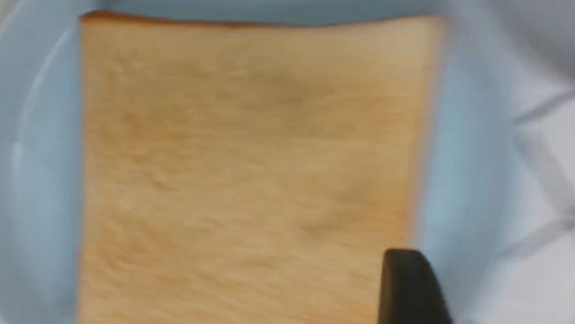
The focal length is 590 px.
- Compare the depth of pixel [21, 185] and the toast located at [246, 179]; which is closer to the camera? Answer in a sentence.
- The closer one is the toast located at [246, 179].
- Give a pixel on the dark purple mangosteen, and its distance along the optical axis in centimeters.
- The camera can't see the dark purple mangosteen from here.
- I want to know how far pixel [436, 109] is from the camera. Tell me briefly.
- Close to 21.9 cm.
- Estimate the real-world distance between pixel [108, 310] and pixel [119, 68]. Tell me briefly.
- Straight line: 7.9 cm.
